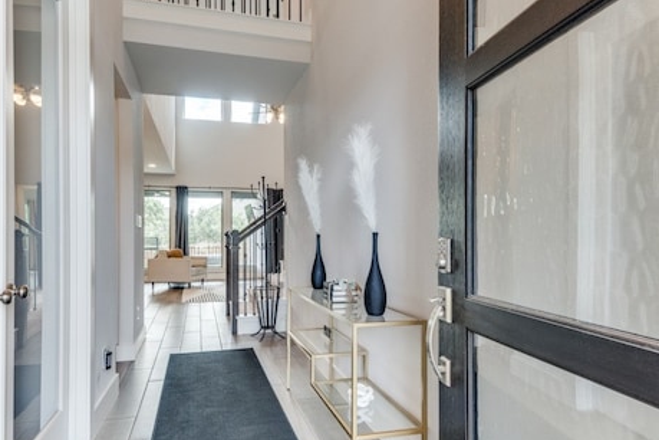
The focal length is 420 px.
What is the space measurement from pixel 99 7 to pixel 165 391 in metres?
2.51

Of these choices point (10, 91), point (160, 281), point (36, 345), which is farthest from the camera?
point (160, 281)

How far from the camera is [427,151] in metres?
1.81

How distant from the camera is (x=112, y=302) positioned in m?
2.85

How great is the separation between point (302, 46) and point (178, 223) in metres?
7.35

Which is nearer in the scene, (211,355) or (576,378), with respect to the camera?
(576,378)

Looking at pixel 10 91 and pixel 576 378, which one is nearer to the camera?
pixel 576 378

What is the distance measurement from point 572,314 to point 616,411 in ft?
0.60

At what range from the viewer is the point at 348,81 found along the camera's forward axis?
2.75 m

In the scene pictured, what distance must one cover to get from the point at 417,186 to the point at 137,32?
2.67 meters

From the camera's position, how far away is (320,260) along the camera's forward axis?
285 centimetres

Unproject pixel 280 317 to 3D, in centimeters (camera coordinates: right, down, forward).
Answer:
(-56, 111, 477)

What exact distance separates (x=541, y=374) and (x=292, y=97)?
3761 millimetres

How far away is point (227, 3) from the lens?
701cm

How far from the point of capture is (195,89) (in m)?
4.24

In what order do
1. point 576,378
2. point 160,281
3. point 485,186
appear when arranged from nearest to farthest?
point 576,378, point 485,186, point 160,281

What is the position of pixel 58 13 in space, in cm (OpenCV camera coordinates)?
(-137, -104, 212)

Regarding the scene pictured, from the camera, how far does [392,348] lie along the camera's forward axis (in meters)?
2.13

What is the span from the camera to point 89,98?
219 centimetres

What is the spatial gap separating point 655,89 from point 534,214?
1.10 ft

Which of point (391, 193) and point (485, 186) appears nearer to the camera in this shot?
point (485, 186)

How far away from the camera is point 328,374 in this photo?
3015 millimetres

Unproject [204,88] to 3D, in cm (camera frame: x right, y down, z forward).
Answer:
(-124, -129, 419)
